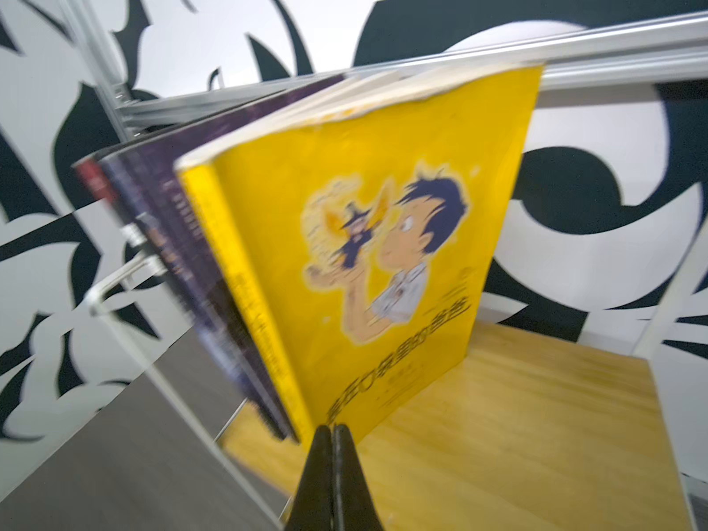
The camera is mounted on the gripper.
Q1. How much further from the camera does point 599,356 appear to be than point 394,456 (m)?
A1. 0.043 m

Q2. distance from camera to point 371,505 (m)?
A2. 0.062 m

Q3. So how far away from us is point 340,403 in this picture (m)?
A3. 0.186 m

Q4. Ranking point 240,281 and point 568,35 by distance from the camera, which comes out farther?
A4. point 568,35

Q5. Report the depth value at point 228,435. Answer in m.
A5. 0.238 m

